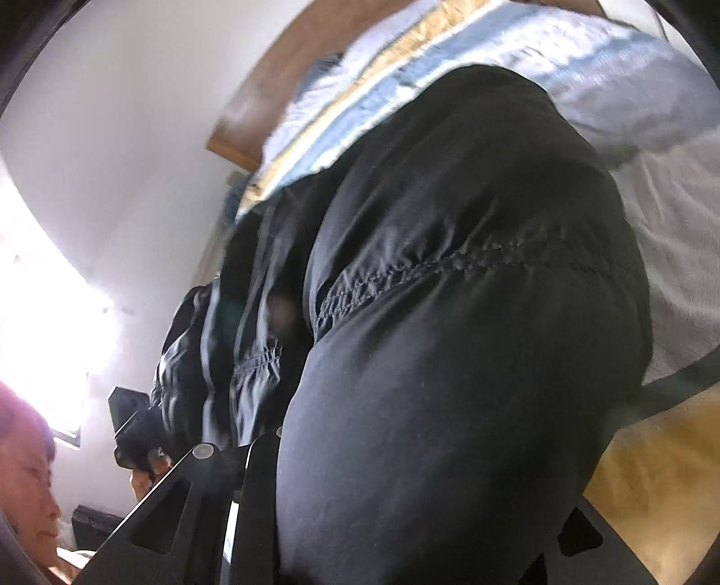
Which is the more distant of the surface at (434, 118) and the surface at (325, 158)?
1: the surface at (434, 118) 2: the surface at (325, 158)
=> 2
Compute the depth of the surface at (490, 416) in camera coordinates.
1: 0.6 inches 2: 1.1 inches 3: 2.2 inches
=> 3
Determine whether the surface at (146, 209) is positioned at a distance of less than 140 inches from the camera.
1: Yes 2: No
=> 1
In this picture, how far from the camera is the surface at (335, 143)?
1: 27.7 inches 2: 47.6 inches
=> 1
